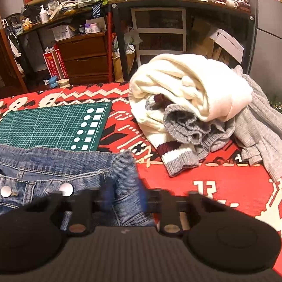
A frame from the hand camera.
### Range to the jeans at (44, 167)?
17.9 cm

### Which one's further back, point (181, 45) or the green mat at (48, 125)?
Point (181, 45)

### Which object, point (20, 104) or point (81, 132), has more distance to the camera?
Point (20, 104)

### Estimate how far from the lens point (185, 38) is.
114.9 cm

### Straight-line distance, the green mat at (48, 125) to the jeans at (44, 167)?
11.1 cm

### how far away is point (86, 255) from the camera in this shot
3.9 cm

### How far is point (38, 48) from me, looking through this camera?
148.8 cm

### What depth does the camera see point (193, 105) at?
17.1 cm

